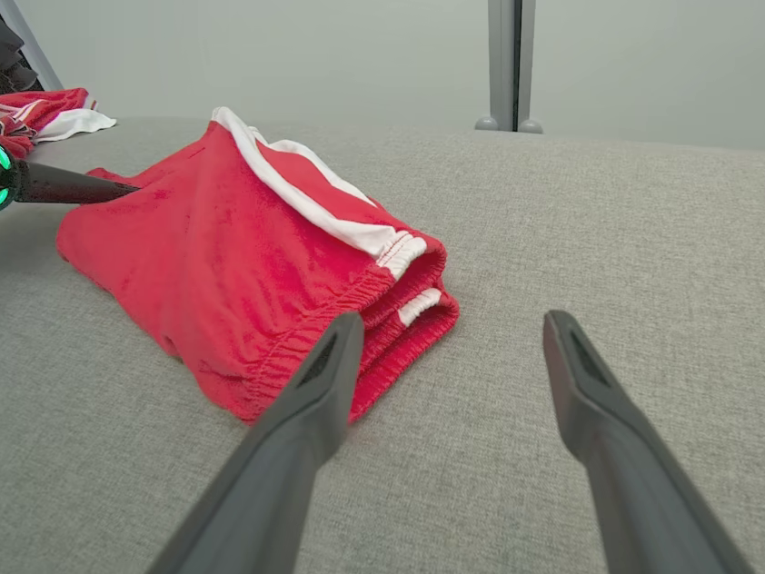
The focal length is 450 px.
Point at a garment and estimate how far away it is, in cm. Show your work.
Position in the image: (248, 247)
Edges: (170, 353), (340, 178)
Apparent size = √((340 − 170)² + (353 − 178)²) = 244 px
True size ≈ 11.8 cm
Distance = focal length × true size ÷ apparent size = 450 × 11.8 ÷ 244 = 21.8 cm
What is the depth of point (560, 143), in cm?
38.5
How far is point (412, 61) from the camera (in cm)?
70.4
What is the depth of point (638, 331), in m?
0.207
